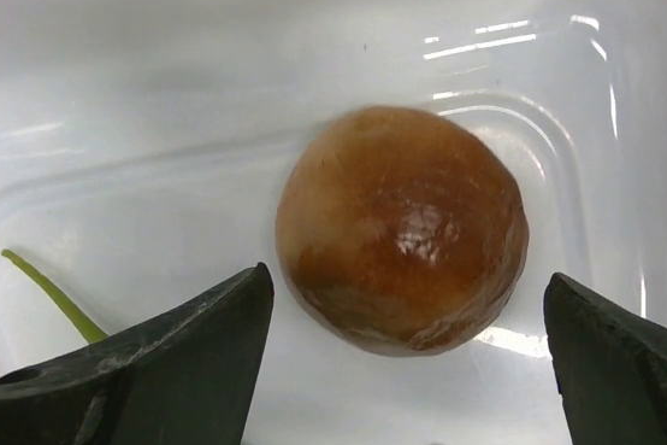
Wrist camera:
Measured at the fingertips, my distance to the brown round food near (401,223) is 3.1 cm.
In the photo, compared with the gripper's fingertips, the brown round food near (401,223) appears higher.
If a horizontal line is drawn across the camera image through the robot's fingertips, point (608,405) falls below it.
